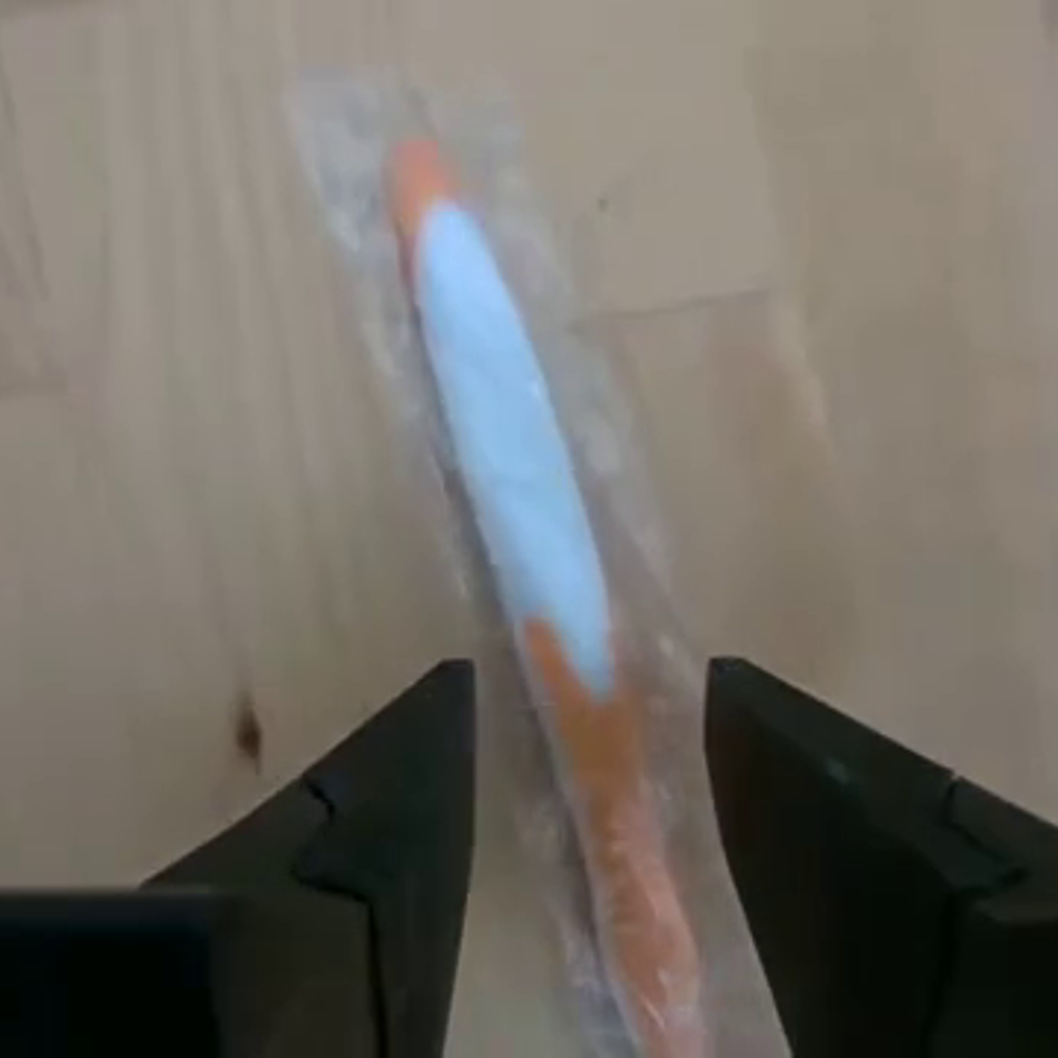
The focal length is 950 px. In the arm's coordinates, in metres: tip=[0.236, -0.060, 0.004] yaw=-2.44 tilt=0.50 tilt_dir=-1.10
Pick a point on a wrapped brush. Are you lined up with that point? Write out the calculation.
Wrapped brush: pixel (506, 501)
Spot straight below the gripper: (574, 693)
Gap right in the image ≈ -0.008 m
Gap up in the image ≈ 0.023 m
Image right, in the arm's axes = (cos(yaw), sin(yaw)) = (cos(-2.44), sin(-2.44)) = (-0.764, -0.645)
Image up, in the arm's axes = (-sin(yaw), cos(yaw)) = (0.645, -0.764)
Move = gap right * image right + gap up * image up = -0.008 * (-0.764, -0.645) + 0.023 * (0.645, -0.764) = (0.021, -0.012) m
Goal = tip + move = (0.236, -0.060) + (0.021, -0.012) = (0.257, -0.072) m
Distance to move = sqrt(0.021^2 + (-0.012)^2) = 0.024 m
Lined up (within 0.02 m)? 0.024 >= 0.02, so no
